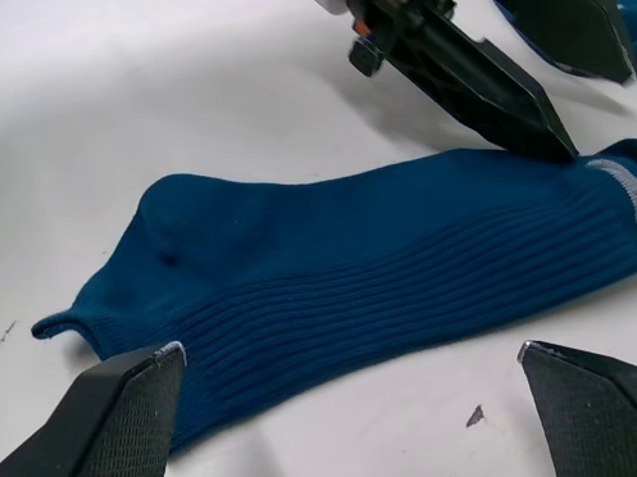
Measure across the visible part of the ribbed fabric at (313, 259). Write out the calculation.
Physical span ≈ 18.7 cm
Edge pixels: (90, 343), (629, 141)
Apparent span = sqrt((629 - 90)^2 + (343 - 141)^2) = 576 px
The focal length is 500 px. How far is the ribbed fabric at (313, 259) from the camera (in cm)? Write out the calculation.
Distance from the camera = focal length * physical span / apparent span = 500 * 18.7 / 576 = 16.2 cm
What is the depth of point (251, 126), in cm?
22.4
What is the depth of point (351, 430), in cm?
13.6
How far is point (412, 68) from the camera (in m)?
0.187
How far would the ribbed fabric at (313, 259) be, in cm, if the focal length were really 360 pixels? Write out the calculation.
Distance from the camera = focal length * physical span / apparent span = 360 * 18.7 / 576 = 11.7 cm
